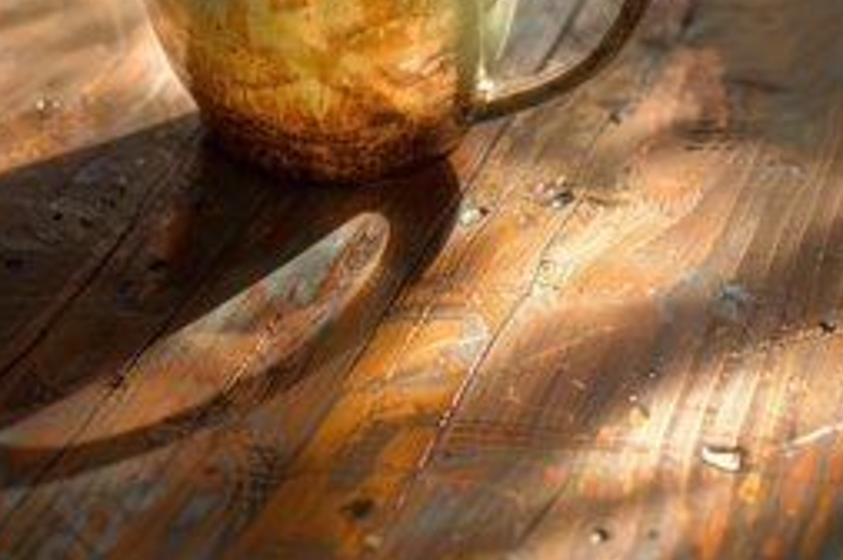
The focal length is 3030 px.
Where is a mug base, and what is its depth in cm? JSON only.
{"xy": [338, 155], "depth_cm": 65.9}
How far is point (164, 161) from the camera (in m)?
0.682
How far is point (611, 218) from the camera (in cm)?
65.1
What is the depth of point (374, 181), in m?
0.667
